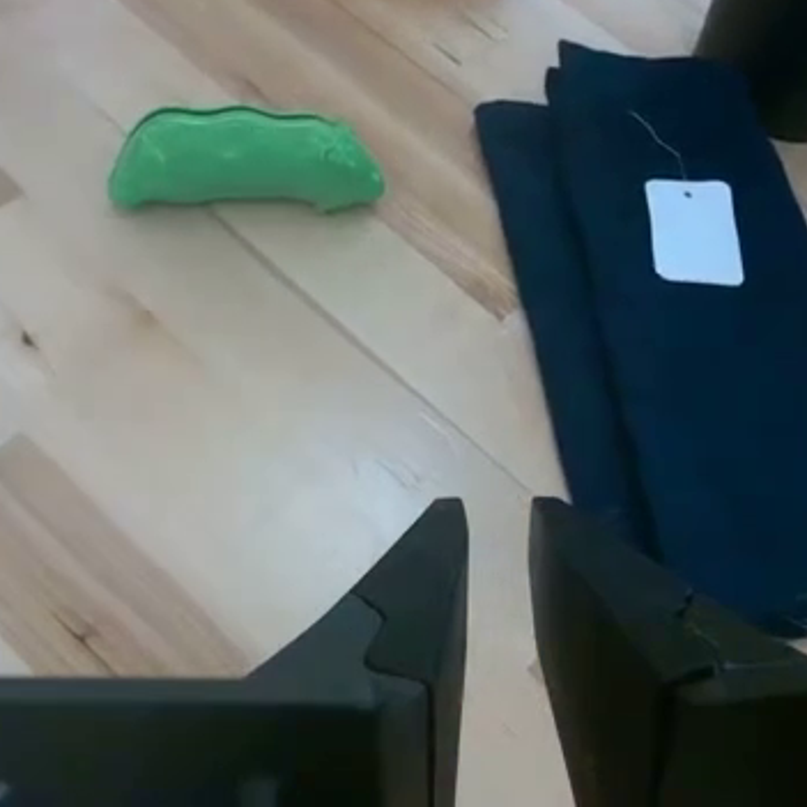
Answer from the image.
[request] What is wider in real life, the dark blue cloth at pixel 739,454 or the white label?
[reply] the dark blue cloth
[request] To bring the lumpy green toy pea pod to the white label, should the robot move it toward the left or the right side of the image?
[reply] right
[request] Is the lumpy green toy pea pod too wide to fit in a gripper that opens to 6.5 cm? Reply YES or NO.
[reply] NO
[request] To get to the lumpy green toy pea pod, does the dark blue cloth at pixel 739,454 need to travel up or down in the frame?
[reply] up
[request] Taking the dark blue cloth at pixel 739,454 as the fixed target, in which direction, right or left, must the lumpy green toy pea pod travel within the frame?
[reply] right
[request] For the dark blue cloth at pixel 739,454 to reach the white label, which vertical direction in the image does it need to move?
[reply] up
